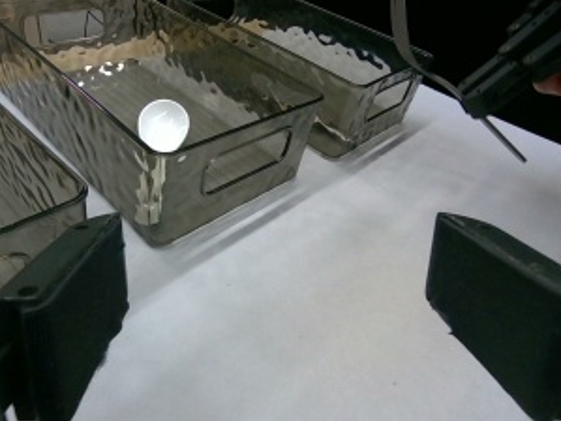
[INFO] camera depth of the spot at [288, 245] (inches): 11.5
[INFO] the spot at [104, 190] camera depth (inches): 10.9
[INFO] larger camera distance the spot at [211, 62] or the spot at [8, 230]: spot at [211, 62]
